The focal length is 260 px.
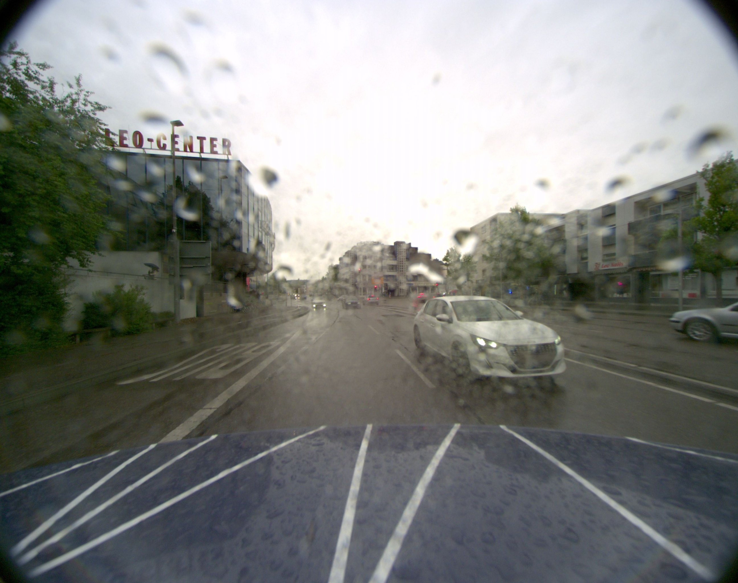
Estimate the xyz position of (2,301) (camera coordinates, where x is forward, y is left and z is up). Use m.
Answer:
(7.38, 10.48, -0.22)

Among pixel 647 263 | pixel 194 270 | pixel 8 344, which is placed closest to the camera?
pixel 8 344

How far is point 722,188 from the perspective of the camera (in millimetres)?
12827

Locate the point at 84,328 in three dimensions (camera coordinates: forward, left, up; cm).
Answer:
(1095, 1208, -145)

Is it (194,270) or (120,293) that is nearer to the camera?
(120,293)

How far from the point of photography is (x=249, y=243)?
21107 mm

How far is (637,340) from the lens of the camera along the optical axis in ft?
25.5

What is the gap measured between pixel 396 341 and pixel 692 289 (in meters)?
24.4

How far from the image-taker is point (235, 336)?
35.3 ft

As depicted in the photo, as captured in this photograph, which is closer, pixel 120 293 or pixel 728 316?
pixel 728 316

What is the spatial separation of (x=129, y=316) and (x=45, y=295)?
335 centimetres

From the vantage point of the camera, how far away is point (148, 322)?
12.7 metres

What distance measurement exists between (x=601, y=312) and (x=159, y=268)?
96.1 ft

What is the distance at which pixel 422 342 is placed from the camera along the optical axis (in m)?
6.58

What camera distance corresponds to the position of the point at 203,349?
8466 mm

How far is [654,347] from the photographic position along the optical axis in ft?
22.4

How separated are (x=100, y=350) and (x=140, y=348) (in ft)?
3.63

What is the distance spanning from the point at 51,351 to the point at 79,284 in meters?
3.68

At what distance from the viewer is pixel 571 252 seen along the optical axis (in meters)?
27.8

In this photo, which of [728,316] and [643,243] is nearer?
[728,316]

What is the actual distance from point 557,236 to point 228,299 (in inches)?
1471

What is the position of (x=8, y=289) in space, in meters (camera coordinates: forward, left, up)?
(7.67, 10.72, 0.14)

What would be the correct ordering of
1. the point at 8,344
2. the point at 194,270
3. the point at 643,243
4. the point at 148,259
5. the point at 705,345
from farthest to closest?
the point at 643,243
the point at 148,259
the point at 194,270
the point at 8,344
the point at 705,345
